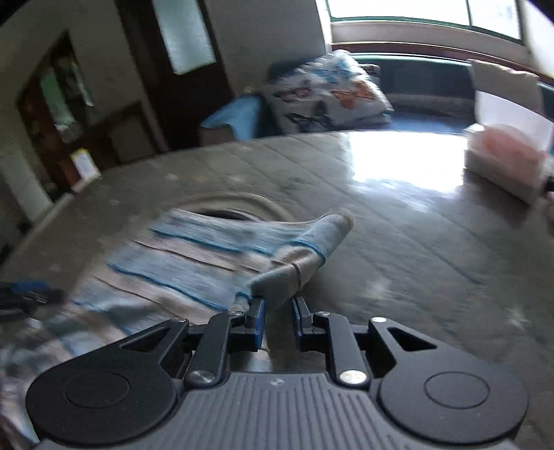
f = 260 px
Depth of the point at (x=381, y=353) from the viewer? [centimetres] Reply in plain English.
The depth of the point at (x=381, y=353) is 6.9 cm.
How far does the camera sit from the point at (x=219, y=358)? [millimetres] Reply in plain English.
Relative to the camera, the point at (x=219, y=358) sits at a depth of 65 mm.
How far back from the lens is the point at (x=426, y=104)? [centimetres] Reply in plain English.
In this image, the depth of the point at (x=426, y=104) is roughly 126.1 cm.
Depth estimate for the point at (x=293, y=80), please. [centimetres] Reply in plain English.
The point at (x=293, y=80) lies at roughly 126.0 cm from the camera.
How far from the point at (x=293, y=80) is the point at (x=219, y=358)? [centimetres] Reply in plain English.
A string stretched from the point at (x=219, y=358) to the point at (x=293, y=80) would measure 152.2 cm.
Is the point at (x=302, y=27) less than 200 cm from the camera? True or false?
True.
